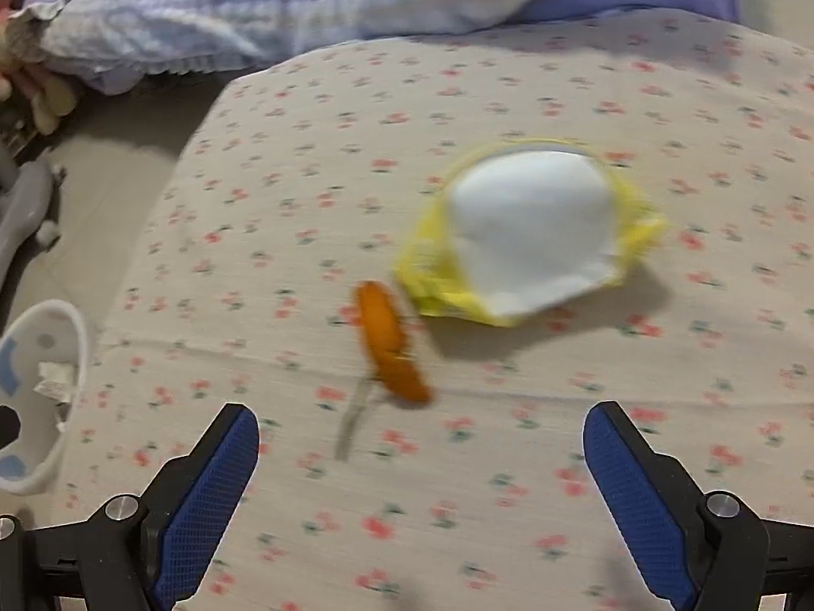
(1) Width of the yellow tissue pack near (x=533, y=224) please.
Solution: 76 mm
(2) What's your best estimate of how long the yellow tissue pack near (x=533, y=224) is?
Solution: 113 mm
